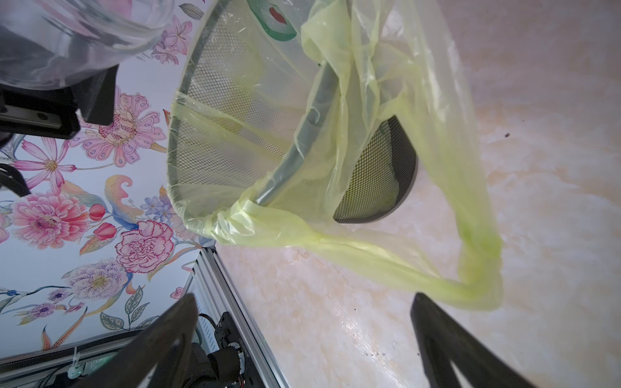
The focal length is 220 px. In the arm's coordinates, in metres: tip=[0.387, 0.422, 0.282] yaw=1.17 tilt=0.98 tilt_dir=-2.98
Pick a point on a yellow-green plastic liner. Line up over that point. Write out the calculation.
Yellow-green plastic liner: at (369, 254)
Spot straight below the gripper: (428, 279)
Gap right in the picture ~ 0.011 m (as if seen from straight overhead; perspective puts the point's pixel left of the landing spot)
Gap up in the picture ~ 0.023 m
Picture right, in the arm's axes = (cos(yaw), sin(yaw)) = (cos(1.17), sin(1.17)) = (0.390, 0.921)
Picture up, in the arm's axes = (-sin(yaw), cos(yaw)) = (-0.921, 0.390)
Move = gap right * picture right + gap up * picture up = 0.011 * (0.390, 0.921) + 0.023 * (-0.921, 0.390) = (-0.017, 0.019) m
Goal = tip + move = (0.387, 0.422) + (-0.017, 0.019) = (0.370, 0.441) m
Distance to move = sqrt((-0.017)**2 + 0.019**2) = 0.025 m
Already lined up (within 0.02 m)? 0.025 >= 0.02, so no
